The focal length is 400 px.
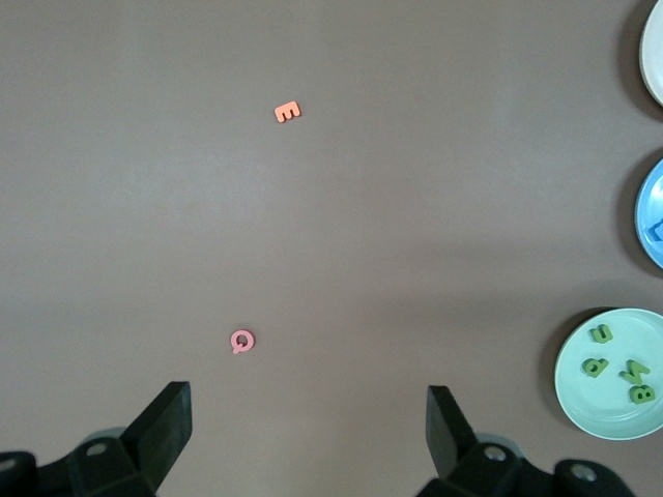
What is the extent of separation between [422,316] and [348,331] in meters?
0.111

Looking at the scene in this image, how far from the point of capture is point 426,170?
22.38 inches

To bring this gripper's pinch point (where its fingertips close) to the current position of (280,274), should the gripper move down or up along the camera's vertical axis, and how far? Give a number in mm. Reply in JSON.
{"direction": "up", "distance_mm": 30}

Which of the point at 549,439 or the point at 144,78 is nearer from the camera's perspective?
the point at 144,78

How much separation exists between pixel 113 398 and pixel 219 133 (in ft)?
1.418

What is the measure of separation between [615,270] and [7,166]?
0.894m

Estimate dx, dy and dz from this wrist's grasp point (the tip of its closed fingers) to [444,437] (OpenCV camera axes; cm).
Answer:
(4.4, -0.5, -4.1)

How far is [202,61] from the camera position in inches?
21.72

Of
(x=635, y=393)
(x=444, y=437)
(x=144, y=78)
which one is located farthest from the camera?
(x=635, y=393)

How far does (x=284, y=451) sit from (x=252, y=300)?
0.799 feet

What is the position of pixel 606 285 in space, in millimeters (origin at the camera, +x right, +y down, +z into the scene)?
(401, 48, 587)

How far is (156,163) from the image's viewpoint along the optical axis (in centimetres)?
56.8

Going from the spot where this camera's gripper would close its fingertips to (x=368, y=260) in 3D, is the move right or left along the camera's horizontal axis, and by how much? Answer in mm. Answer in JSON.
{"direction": "right", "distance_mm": 59}

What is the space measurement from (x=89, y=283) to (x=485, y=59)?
2.138ft

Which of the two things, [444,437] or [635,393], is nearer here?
[444,437]

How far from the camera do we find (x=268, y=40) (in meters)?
0.548

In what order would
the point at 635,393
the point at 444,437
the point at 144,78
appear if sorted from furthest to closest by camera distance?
the point at 635,393 > the point at 144,78 > the point at 444,437

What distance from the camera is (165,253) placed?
1.915 feet

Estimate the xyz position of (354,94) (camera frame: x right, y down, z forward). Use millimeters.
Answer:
(28, -220, 556)

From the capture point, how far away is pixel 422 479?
62.3 cm

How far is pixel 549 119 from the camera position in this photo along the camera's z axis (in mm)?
560

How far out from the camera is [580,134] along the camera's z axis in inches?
22.13

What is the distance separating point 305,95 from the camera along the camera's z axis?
556 millimetres

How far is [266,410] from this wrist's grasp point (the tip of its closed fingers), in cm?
49.0

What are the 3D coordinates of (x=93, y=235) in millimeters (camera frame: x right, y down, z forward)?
(-352, -26, 581)

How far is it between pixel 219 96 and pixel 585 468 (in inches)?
22.77

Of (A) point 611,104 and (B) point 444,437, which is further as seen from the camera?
(A) point 611,104
